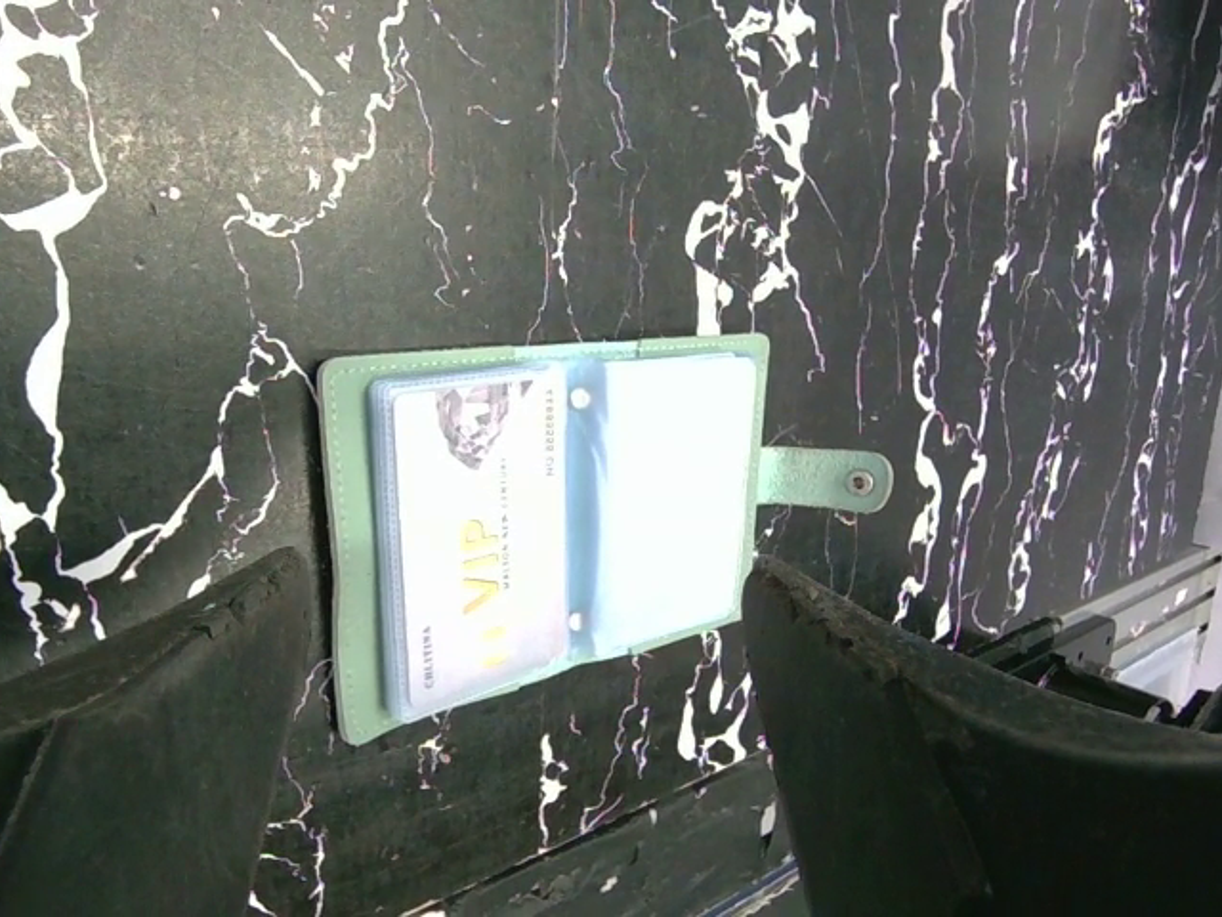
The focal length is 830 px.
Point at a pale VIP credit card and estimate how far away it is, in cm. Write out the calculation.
Position in the image: (482, 482)
Edge pixels: (478, 376), (487, 691)
Apparent size = √((487 − 478)² + (691 − 376)²) = 315 px
Real size ≈ 9.0 cm
Distance from the camera = focal length × real size ÷ apparent size = 830 × 9.0 ÷ 315 = 23.7 cm
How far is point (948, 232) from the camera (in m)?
0.35
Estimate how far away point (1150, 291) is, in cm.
48.5
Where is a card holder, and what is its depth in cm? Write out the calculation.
Position in the image: (667, 469)
Edge pixels: (599, 345), (617, 656)
Apparent size = √((617 − 599)² + (656 − 345)²) = 312 px
Real size ≈ 10.0 cm
Distance from the camera = focal length × real size ÷ apparent size = 830 × 10.0 ÷ 312 = 26.6 cm
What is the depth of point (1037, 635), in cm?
48.3
